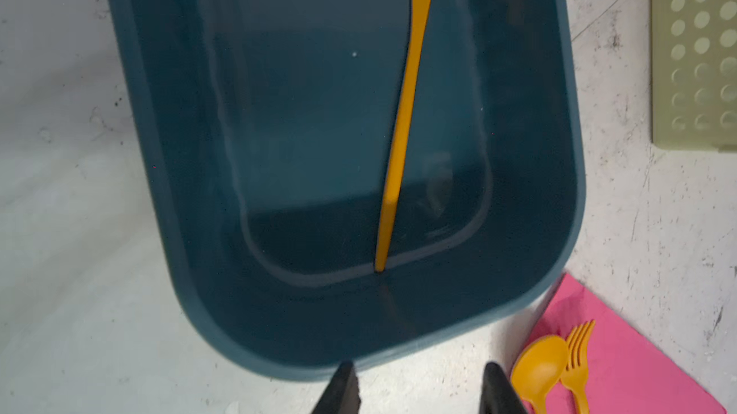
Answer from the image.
Would the horizontal pixel coordinate of the centre be smaller than that of the dark blue tub seen at x=537, y=128?
Answer: Yes
If this photo were cropped to just its left half, would most of the pale green perforated basket seen at x=715, y=8 survive the crop?
Answer: No
